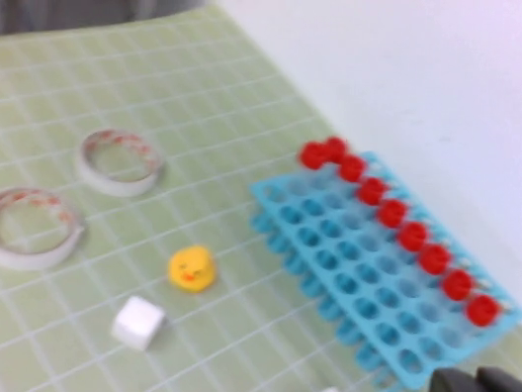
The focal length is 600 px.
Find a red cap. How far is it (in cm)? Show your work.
Position in the image: (482, 309)
Endpoints: (471, 321), (493, 299)
Size in pixels = √((493 - 471)² + (321 - 299)²) = 31 px
Actual size ≈ 3.0 cm
Distance = focal length · actual size / size in pixels = 600 · 3.0 / 31 = 58.1 cm
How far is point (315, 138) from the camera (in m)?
0.85
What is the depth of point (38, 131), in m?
0.69
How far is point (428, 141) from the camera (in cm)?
75.9
